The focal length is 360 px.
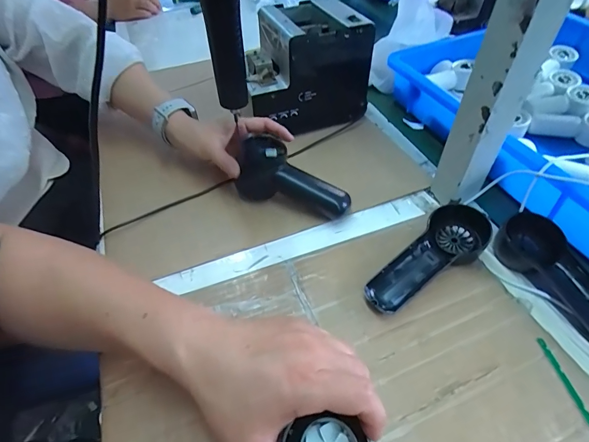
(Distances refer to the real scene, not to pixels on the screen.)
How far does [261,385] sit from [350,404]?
0.191ft

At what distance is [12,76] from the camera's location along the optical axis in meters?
0.484

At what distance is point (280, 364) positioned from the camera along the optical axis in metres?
0.237

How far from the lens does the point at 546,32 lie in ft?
0.976

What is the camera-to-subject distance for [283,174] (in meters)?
0.418

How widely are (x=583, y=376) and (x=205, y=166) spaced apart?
0.470m

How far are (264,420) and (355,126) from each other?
1.474 feet

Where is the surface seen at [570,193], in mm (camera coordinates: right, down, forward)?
(283, -28, 366)

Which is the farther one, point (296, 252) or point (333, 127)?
point (333, 127)

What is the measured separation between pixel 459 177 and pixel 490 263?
101mm

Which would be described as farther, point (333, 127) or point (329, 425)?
point (333, 127)

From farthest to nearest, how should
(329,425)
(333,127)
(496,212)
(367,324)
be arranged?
1. (333,127)
2. (496,212)
3. (367,324)
4. (329,425)

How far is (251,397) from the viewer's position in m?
0.228

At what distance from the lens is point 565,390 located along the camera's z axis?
0.296 m

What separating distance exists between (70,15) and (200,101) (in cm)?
25.2

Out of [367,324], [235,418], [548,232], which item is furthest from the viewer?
[548,232]

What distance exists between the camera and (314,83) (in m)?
0.502

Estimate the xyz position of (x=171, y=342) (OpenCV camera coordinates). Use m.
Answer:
(-0.086, 0.085, 0.249)

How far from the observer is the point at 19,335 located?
30.7 centimetres

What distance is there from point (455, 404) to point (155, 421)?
0.244m

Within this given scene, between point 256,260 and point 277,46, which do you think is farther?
point 277,46

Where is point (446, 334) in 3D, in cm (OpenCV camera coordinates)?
(14.1, 10.6, 33.2)

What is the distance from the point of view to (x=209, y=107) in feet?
2.392
